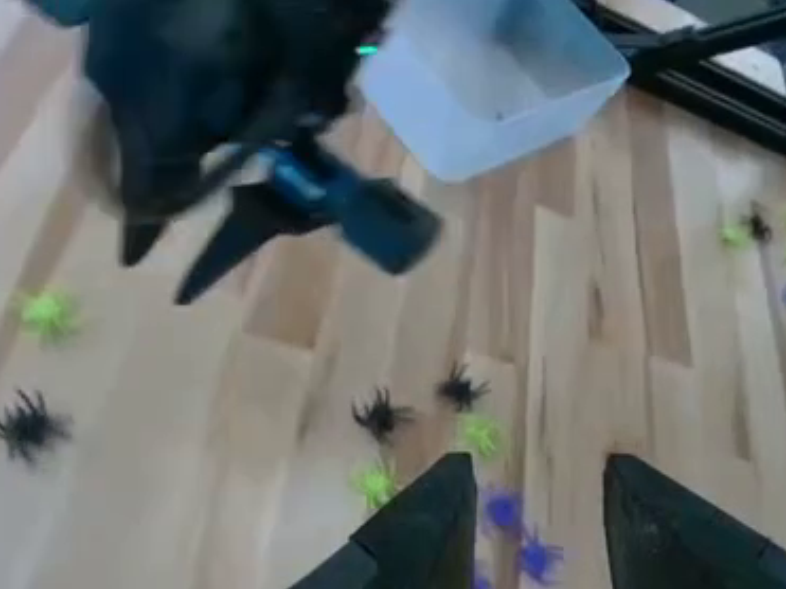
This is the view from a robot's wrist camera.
**Considering only the image's vertical axis, to reach the small black spider at (28, 429), which way does the tiny yellow-green plastic spider at (47, 310) need to move?**
Down.

**Quick check: if the gripper pushes 80 millimetres straight ahead, do the fingertips go beyond the small black spider at (28, 429)? True or false?**
False.

**left or right: which way must the tiny yellow-green plastic spider at (47, 310) be moved to line up with the gripper?**
Right.

**Along the image's horizontal axis, which side of the small black spider at (28, 429) do the jaws fall on?**
Right.

